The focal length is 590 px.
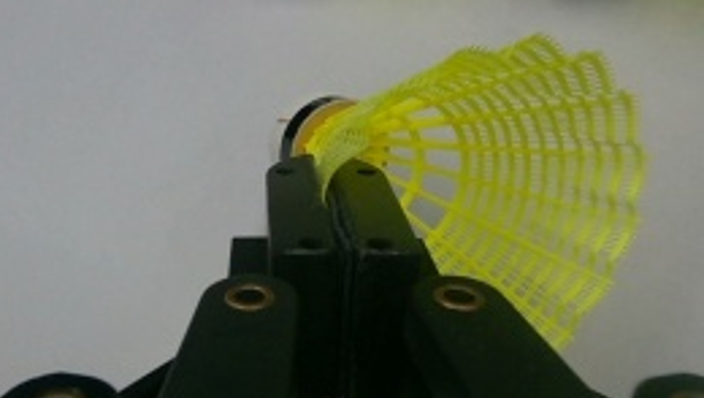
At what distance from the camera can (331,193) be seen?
105mm

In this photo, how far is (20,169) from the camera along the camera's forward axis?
0.219m

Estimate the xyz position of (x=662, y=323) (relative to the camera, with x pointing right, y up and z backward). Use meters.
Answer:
(0.071, -0.029, -0.143)

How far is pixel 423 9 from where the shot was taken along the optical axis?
211 millimetres

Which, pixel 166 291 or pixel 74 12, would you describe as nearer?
pixel 166 291

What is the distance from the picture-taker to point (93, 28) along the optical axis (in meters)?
0.253

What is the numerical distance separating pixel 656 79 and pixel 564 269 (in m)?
0.069

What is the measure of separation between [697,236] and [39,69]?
0.250m

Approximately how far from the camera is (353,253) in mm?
85

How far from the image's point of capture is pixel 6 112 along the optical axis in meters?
0.239

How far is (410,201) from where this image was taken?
169mm

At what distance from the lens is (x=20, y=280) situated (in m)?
0.191

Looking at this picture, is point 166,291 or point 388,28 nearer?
point 166,291

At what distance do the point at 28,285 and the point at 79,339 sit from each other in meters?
0.034

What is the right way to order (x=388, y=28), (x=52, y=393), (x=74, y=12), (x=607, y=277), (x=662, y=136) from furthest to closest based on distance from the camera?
(x=74, y=12), (x=388, y=28), (x=662, y=136), (x=607, y=277), (x=52, y=393)

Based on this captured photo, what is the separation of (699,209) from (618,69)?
48 mm

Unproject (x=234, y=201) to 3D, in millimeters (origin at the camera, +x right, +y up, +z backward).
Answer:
(-38, -1, -188)

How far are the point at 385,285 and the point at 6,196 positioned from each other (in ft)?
0.623

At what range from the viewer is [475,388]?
62mm

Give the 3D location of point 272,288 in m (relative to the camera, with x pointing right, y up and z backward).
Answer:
(-0.011, -0.012, -0.078)

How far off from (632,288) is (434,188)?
55 millimetres

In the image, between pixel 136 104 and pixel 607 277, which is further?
pixel 136 104

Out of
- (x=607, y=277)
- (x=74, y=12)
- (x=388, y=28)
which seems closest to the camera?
(x=607, y=277)
